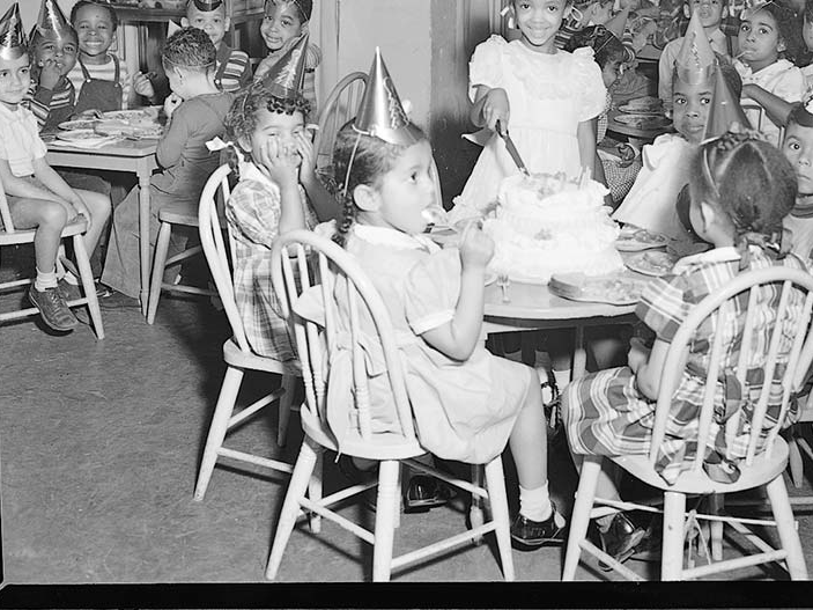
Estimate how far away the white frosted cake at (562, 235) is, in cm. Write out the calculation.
Endpoints: (485, 228), (619, 228)
Real span ~ 28.8 cm
Span in pixels = 619 - 485 = 134 px
Focal length ~ 1310 px
Distance = focal length * real span / span in pixels = 1310 * 28.8 / 134 = 281.6 cm
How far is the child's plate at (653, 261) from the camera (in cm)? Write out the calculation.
Endpoints: (626, 267), (678, 258)
Real span ~ 11.5 cm
Span in pixels = sqrt((678 - 626)**2 + (267 - 258)**2) = 53 px
Distance = focal length * real span / span in pixels = 1310 * 11.5 / 53 = 284.2 cm
